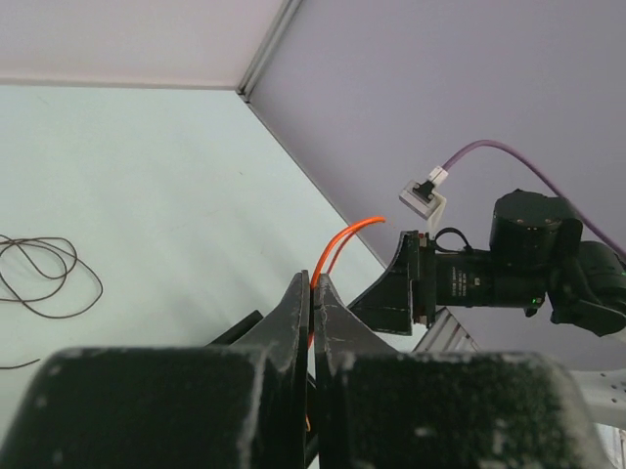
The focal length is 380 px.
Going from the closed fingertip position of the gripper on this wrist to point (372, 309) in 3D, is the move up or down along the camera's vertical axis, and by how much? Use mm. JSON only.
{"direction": "down", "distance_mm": 54}

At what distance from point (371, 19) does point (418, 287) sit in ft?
2.095

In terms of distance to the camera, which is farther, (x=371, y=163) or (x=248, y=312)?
(x=371, y=163)

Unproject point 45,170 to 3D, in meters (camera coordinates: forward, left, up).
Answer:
(0.509, 0.364, 0.090)

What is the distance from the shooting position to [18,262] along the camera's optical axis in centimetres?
42.2

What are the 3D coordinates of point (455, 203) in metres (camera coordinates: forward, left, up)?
(0.783, -0.285, 0.070)

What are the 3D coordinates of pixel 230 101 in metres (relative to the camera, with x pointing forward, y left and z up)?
(0.892, 0.201, 0.320)

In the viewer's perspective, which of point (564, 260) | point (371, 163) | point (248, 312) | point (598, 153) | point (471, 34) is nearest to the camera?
point (564, 260)

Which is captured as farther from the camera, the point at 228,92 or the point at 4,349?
the point at 228,92

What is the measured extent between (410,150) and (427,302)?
0.506 metres

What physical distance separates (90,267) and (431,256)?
40.1 centimetres

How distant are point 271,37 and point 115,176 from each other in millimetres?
536

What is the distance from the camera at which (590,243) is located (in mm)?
379

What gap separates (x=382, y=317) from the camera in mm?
378

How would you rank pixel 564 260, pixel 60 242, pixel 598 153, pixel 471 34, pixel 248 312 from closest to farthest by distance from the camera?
pixel 564 260 → pixel 60 242 → pixel 248 312 → pixel 598 153 → pixel 471 34

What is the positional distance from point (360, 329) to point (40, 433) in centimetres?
7.0

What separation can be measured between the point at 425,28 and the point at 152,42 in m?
0.514

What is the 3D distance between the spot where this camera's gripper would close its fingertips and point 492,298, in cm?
27.8

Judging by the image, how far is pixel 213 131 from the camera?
78.0 cm

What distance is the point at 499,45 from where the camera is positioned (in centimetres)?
66.2

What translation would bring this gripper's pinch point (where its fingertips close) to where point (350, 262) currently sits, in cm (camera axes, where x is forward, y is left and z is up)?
(62.8, -7.1, -3.3)

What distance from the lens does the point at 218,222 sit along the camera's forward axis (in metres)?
0.634

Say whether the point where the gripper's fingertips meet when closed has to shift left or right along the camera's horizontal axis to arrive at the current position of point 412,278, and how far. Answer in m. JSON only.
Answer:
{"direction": "right", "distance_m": 0.094}

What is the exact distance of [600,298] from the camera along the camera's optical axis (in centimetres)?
34.7

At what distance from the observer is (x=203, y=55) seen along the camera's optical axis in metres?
0.808

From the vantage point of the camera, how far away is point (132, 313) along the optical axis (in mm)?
460

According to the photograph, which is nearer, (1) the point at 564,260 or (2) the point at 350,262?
(1) the point at 564,260
